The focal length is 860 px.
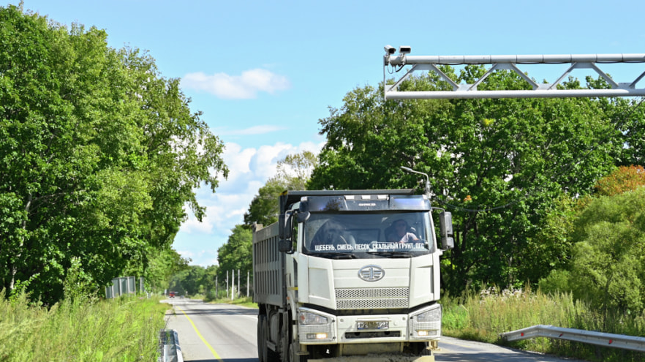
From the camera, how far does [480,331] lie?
28008mm

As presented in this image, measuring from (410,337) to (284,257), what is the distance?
2.85 meters

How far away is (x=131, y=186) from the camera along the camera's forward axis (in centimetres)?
3593

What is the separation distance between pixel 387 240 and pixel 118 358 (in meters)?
6.27

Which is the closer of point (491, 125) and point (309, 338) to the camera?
point (309, 338)

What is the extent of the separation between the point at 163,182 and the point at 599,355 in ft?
94.9

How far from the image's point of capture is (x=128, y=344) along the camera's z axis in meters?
11.4

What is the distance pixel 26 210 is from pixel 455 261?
22.3 metres

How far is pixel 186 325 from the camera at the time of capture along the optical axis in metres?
40.2

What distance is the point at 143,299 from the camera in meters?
29.6

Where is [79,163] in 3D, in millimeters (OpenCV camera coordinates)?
(-9741, -699, 34450)

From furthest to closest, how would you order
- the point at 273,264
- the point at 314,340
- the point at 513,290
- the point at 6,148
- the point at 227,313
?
the point at 227,313, the point at 513,290, the point at 6,148, the point at 273,264, the point at 314,340

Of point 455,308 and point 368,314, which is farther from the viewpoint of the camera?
point 455,308

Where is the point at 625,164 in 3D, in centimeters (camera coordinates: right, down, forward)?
(2183, -121, 6136)

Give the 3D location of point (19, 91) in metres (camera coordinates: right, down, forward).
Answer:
(-12.35, -3.66, 35.16)

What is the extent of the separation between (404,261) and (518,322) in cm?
1258

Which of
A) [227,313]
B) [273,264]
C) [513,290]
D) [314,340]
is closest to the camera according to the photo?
[314,340]

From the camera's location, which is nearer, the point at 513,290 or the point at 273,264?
the point at 273,264

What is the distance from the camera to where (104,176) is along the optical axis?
34.9m

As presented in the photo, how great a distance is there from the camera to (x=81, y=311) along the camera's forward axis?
51.8ft

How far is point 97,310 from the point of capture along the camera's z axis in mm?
16671

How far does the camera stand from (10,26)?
36.2 m

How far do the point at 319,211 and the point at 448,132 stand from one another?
30641 mm
